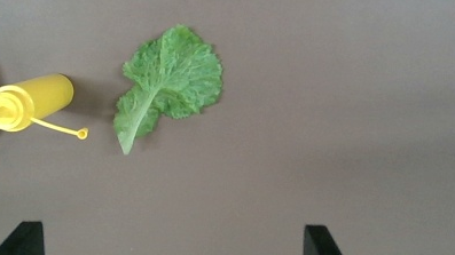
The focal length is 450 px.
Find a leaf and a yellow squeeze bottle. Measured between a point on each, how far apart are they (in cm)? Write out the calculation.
Leaf: at (174, 69), depth ≈ 56.2 cm
Yellow squeeze bottle: at (18, 105), depth ≈ 43.6 cm
Offset across the image ≈ 15.0 cm
Depth offset = 56.2 − 43.6 = 12.6 cm
Total distance = √(offset across the image² + depth offset²) = √(15.0² + 12.6²) = 19.6 cm
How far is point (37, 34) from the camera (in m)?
0.576
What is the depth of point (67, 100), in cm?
55.7
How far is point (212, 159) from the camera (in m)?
0.593
